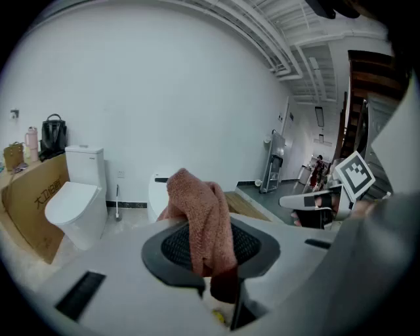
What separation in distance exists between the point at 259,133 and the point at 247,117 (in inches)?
15.34

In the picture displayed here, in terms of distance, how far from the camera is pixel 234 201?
4.407ft

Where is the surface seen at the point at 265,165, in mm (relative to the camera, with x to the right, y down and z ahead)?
(1159, -26, 1904)

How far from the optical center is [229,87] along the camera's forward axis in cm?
101.5

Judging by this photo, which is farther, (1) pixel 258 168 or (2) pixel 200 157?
(1) pixel 258 168

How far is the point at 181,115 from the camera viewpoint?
35.17 inches

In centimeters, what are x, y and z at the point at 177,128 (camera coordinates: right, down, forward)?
(-32.2, -38.6, 92.0)

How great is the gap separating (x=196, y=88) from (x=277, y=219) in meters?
1.769

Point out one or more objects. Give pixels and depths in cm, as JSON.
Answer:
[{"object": "rust cloth", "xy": [197, 216], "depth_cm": 7.8}]

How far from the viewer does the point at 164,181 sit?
0.812 m

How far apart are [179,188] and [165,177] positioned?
845 mm

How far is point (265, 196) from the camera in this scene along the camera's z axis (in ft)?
5.034

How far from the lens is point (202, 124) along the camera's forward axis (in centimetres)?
103.0

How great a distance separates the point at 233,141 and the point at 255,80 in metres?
1.039

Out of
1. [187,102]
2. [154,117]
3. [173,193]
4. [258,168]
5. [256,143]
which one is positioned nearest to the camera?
[173,193]

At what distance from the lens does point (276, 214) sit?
106.1cm

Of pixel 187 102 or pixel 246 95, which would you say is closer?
pixel 187 102

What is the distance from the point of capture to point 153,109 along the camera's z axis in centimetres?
75.6
